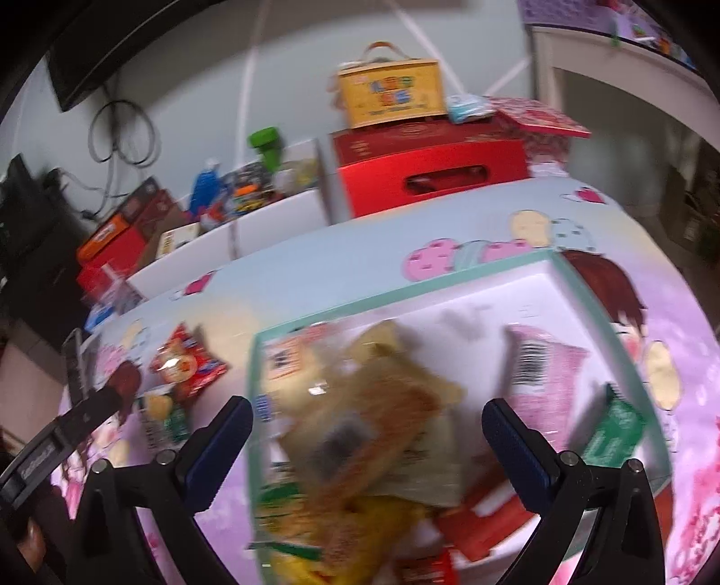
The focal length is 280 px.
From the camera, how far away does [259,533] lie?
134 millimetres

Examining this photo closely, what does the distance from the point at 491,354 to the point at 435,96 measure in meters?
0.514

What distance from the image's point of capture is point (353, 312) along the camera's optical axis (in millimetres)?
235

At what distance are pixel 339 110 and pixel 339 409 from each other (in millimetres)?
629

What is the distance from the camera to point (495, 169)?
1.243 feet

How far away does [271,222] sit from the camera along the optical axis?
37.4 cm

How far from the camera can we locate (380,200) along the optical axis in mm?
398

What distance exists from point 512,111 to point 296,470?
628 mm

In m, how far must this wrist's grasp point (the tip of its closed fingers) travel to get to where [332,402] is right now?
0.022

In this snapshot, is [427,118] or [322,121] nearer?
[427,118]

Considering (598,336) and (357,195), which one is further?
(357,195)

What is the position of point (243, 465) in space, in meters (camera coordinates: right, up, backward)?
(-0.101, -0.123, -0.192)

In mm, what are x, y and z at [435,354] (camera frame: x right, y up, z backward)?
(56, -29, -212)

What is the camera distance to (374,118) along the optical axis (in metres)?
0.444

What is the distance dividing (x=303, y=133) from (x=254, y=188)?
0.583 feet

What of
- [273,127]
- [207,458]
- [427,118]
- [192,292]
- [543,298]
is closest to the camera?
[207,458]

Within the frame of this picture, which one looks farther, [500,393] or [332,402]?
[500,393]

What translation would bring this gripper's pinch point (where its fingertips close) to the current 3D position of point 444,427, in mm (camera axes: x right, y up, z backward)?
(47, -30, -25)

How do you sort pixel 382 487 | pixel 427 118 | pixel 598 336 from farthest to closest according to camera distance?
pixel 427 118 > pixel 598 336 > pixel 382 487

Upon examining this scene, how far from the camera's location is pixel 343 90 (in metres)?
0.390

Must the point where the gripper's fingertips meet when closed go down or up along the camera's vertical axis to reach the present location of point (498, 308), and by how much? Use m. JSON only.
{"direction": "up", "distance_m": 0.044}

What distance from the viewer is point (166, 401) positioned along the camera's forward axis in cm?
19.9

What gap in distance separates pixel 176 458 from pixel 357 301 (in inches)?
7.36

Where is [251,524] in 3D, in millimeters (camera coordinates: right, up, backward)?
(-88, -161, -159)

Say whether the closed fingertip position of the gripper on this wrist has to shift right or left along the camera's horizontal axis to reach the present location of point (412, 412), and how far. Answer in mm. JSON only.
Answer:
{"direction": "right", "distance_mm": 24}

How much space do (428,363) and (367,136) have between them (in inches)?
17.89

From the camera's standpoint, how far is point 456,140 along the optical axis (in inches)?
14.55
